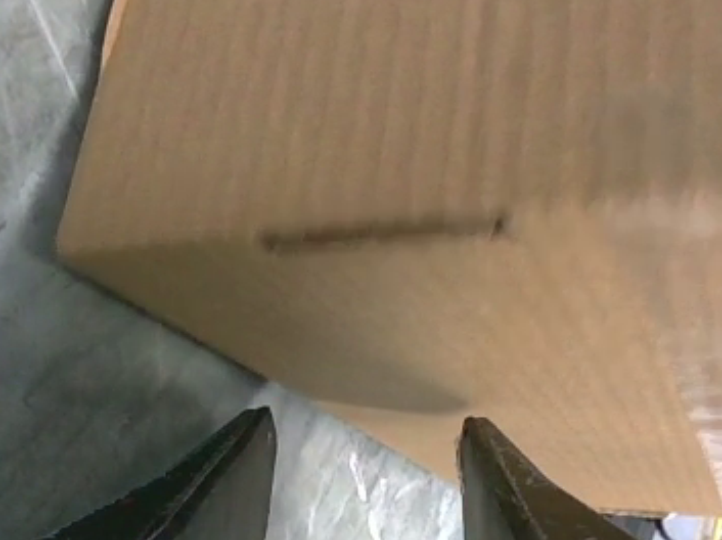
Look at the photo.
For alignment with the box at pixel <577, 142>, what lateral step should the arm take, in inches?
Right: 1.0 in.

